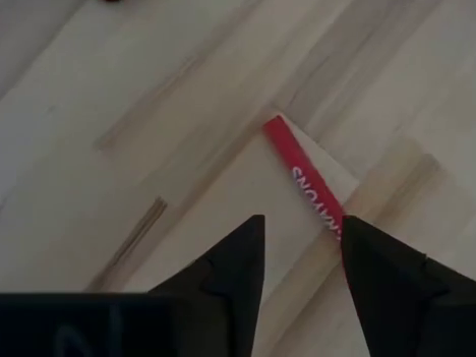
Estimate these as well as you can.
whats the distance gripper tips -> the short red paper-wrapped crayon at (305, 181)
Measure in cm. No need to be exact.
2cm
